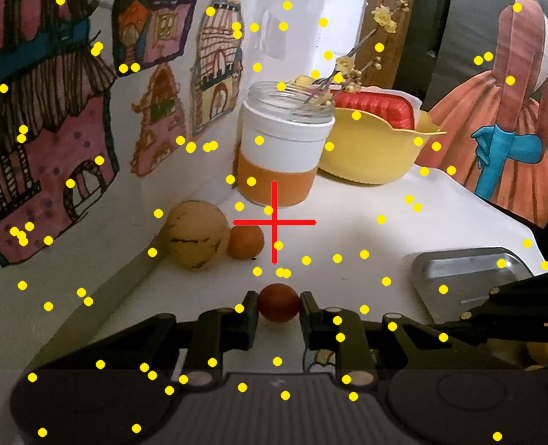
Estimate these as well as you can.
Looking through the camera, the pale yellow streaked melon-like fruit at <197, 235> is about 17 cm away.
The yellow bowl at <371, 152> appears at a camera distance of 28 cm.
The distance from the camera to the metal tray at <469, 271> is 24 cm.
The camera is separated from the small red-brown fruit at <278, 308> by 15 cm.
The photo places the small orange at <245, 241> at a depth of 20 cm.
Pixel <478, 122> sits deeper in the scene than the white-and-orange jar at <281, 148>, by 31 cm.
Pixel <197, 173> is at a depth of 21 cm.
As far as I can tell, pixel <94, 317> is 13 cm from the camera.
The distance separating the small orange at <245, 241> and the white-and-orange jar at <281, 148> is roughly 8 cm.
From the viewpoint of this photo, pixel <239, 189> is 28 cm away.
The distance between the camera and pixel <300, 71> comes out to 38 cm.
